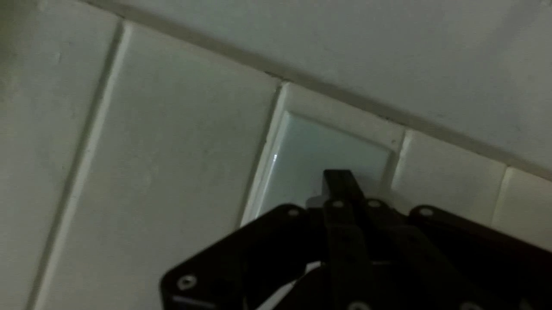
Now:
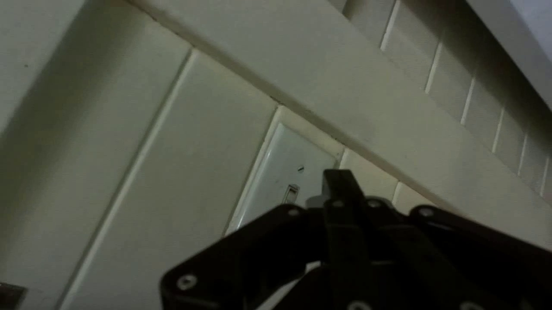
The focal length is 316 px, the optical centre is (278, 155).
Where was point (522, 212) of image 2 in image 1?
out of view
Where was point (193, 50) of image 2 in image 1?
[124, 23]
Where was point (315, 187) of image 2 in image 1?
hidden
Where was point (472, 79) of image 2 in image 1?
out of view
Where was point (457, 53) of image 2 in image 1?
out of view
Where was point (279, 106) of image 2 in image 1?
[284, 85]
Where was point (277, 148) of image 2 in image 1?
[287, 150]
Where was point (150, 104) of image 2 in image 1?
[71, 121]
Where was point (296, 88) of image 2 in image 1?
[300, 51]
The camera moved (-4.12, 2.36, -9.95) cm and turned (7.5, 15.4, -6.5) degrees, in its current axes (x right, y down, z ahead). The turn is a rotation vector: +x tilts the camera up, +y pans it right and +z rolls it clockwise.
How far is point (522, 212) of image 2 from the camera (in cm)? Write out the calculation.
Match in image 1: out of view, so can't triangulate
Depth by eye ≈ 45.4 cm
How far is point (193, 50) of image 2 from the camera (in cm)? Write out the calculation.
Match in image 1: (124, 23)
Lens distortion: small
Corrected for the turn = (124, 23) rotated by (-7.5, -15.4, 6.5) degrees = (30, 27)
Disparity in x = 30 - 193 = -163 px
Pixels from centre = 30 - 278 = -248 px
Depth = (focal length * move right - pixels from centre * move ahead) / disparity = (316 * (-4.12) - (-248) * (-9.95)) / (-163) = (-1301.92 - 2467.6) / (-163) = -3769.52 / (-163) = 23.1 cm
